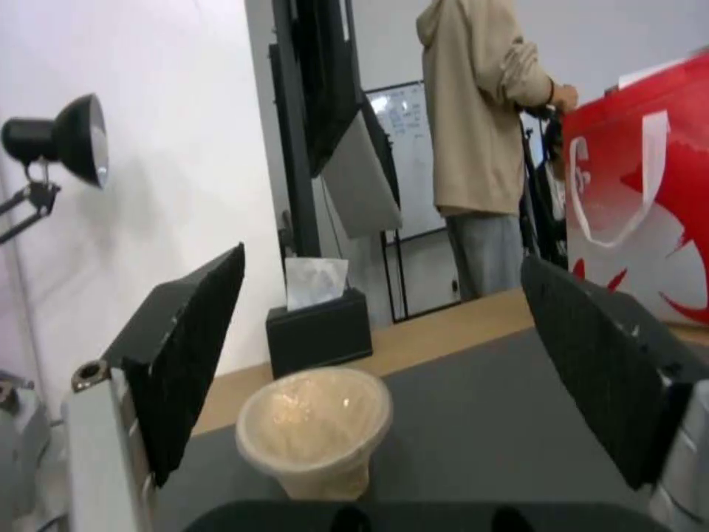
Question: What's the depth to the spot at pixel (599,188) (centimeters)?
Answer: 54.6 cm

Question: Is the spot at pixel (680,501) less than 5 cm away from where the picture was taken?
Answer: no

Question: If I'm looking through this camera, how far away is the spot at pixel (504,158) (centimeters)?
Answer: 130.7 cm

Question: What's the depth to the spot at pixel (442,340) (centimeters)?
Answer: 70.4 cm

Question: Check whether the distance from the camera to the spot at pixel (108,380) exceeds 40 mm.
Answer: yes

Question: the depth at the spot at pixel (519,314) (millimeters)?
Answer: 762 mm

